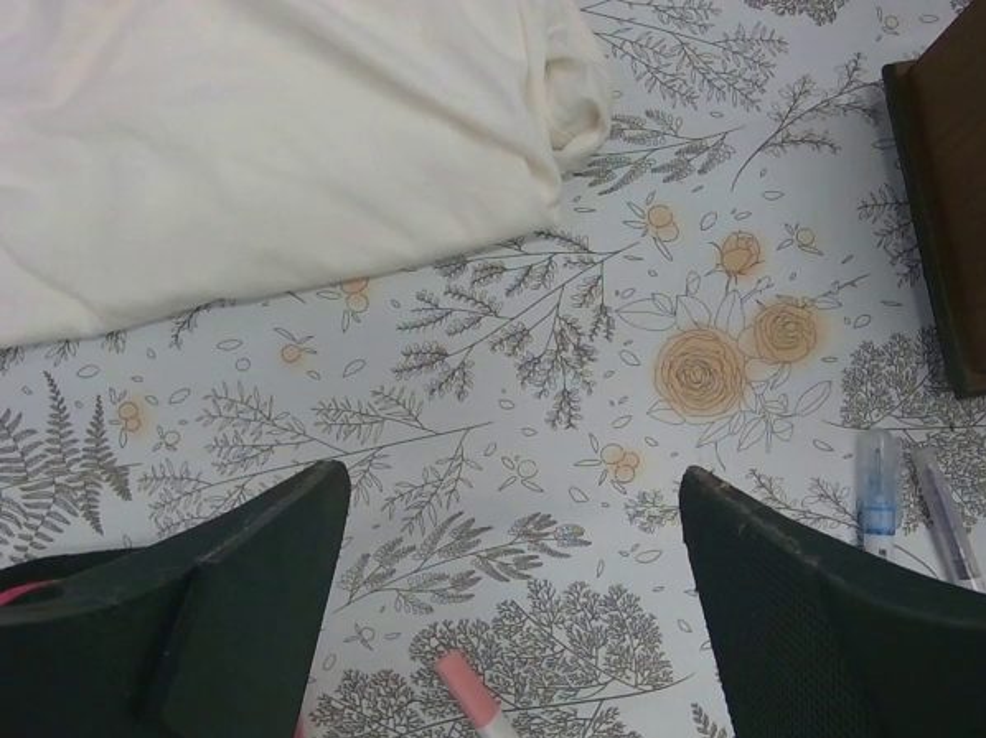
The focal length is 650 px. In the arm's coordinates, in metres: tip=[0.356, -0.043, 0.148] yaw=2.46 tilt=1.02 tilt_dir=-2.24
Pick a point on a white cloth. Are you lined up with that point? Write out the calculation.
White cloth: at (203, 149)
Going straight down, the gripper lands at: (519, 486)
Error right in the picture ≈ -0.137 m
Error up in the picture ≈ 0.143 m
Picture right, in the arm's axes = (cos(yaw), sin(yaw)) = (cos(2.46), sin(2.46)) = (-0.777, 0.630)
Picture up, in the arm's axes = (-sin(yaw), cos(yaw)) = (-0.630, -0.777)
Move = error right × picture right + error up × picture up = -0.137 × (-0.777, 0.630) + 0.143 × (-0.630, -0.777) = (0.016, -0.197) m
New position = tip + move = (0.356, -0.043) + (0.016, -0.197) = (0.372, -0.240) m
Length of the move = √(0.016² + (-0.197)²) = 0.198 m
Lined up (within 0.02 m)? 0.198 ≥ 0.02, so no
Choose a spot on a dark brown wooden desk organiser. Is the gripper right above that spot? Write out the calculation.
Dark brown wooden desk organiser: at (973, 106)
Going straight down, the gripper lands at: (519, 486)
Error right in the picture ≈ 0.169 m
Error up in the picture ≈ 0.138 m
Picture right, in the arm's axes = (cos(yaw), sin(yaw)) = (cos(2.46), sin(2.46)) = (-0.777, 0.630)
Picture up, in the arm's axes = (-sin(yaw), cos(yaw)) = (-0.630, -0.777)
Move = error right × picture right + error up × picture up = 0.169 × (-0.777, 0.630) + 0.138 × (-0.630, -0.777) = (-0.218, -0.001) m
New position = tip + move = (0.356, -0.043) + (-0.218, -0.001) = (0.138, -0.044) m
Length of the move = √((-0.218)² + (-0.001)²) = 0.218 m
Lined up (within 0.02 m)? 0.218 ≥ 0.02, so no
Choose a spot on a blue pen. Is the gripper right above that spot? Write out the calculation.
Blue pen: at (878, 445)
Going straight down, the gripper lands at: (519, 486)
Error right in the picture ≈ 0.147 m
Error up in the picture ≈ 0.016 m
Picture right, in the arm's axes = (cos(yaw), sin(yaw)) = (cos(2.46), sin(2.46)) = (-0.777, 0.630)
Picture up, in the arm's axes = (-sin(yaw), cos(yaw)) = (-0.630, -0.777)
Move = error right × picture right + error up × picture up = 0.147 × (-0.777, 0.630) + 0.016 × (-0.630, -0.777) = (-0.124, 0.080) m
New position = tip + move = (0.356, -0.043) + (-0.124, 0.080) = (0.232, 0.037) m
Length of the move = √((-0.124)² + 0.080²) = 0.148 m
Lined up (within 0.02 m)? 0.148 ≥ 0.02, so no
